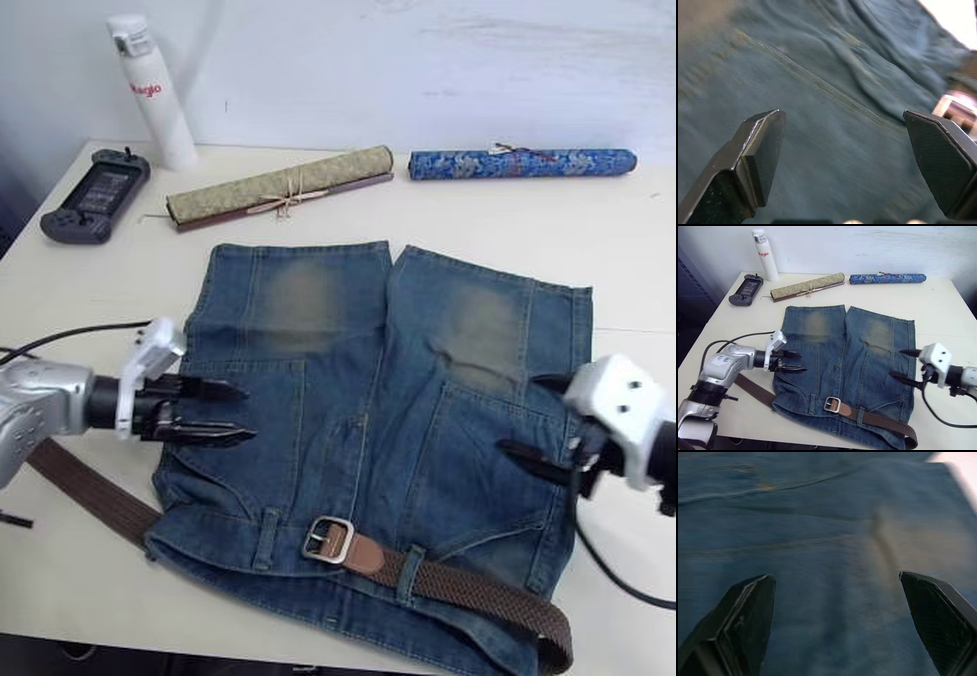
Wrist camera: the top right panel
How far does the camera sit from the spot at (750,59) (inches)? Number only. 6.5
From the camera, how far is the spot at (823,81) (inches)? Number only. 7.3
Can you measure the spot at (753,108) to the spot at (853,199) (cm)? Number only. 11.1
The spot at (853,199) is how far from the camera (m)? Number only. 0.148
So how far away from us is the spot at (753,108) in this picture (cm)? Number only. 15.2
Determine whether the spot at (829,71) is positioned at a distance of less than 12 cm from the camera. no
